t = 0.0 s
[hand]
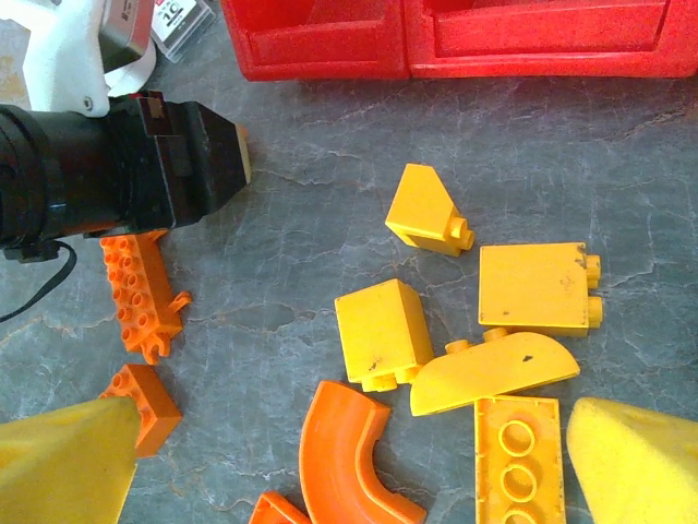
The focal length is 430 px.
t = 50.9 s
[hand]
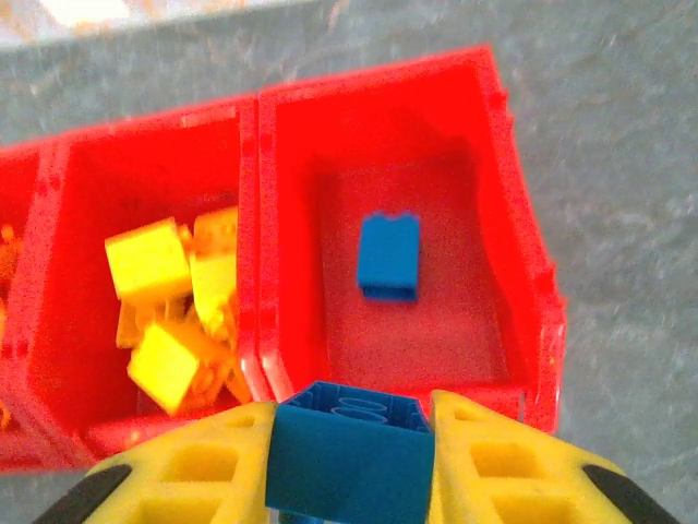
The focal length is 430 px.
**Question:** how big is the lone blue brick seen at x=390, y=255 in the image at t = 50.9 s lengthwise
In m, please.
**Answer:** 0.050m.

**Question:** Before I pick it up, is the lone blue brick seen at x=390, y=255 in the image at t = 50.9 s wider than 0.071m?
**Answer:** Nope.

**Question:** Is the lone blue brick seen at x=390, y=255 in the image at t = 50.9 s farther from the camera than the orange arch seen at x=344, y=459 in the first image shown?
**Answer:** Yep.

